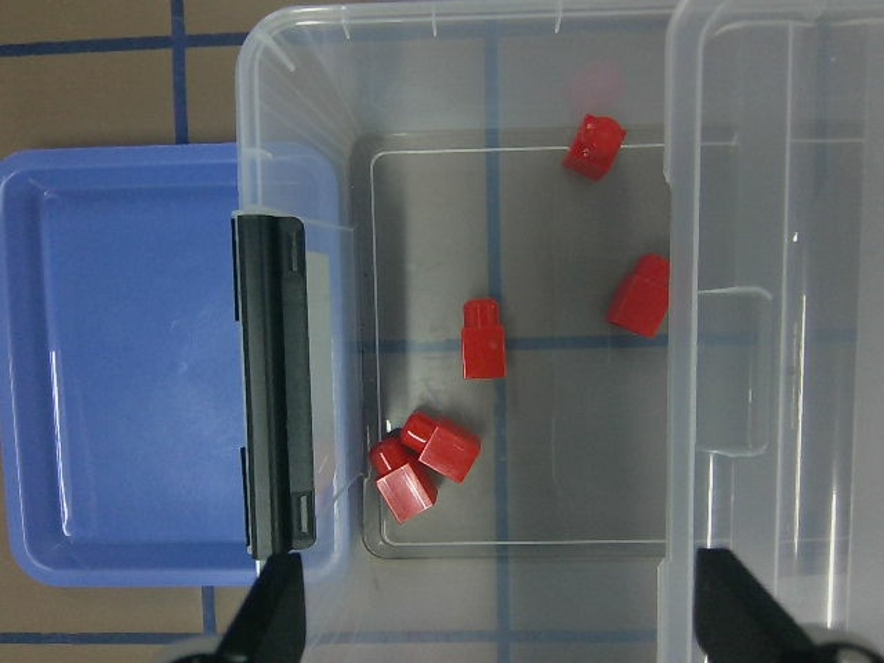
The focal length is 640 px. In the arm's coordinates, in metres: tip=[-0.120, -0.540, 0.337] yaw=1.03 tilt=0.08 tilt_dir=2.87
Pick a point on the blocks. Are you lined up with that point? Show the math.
Blocks: at (484, 339)
Spot straight below the gripper: (475, 393)
Error right in the image ≈ 0.007 m
Error up in the image ≈ 0.044 m
Image right, in the arm's axes = (cos(yaw), sin(yaw)) = (cos(1.03), sin(1.03)) = (0.515, 0.857)
Image up, in the arm's axes = (-sin(yaw), cos(yaw)) = (-0.857, 0.515)
Move = error right · image right + error up · image up = 0.007 · (0.515, 0.857) + 0.044 · (-0.857, 0.515) = (-0.034, 0.029) m
Goal = tip + move = (-0.120, -0.540) + (-0.034, 0.029) = (-0.154, -0.511) m
Distance to move = √((-0.034)² + 0.029²) = 0.045 m
Lined up (within 0.02 m)? 0.045 ≥ 0.02, so no
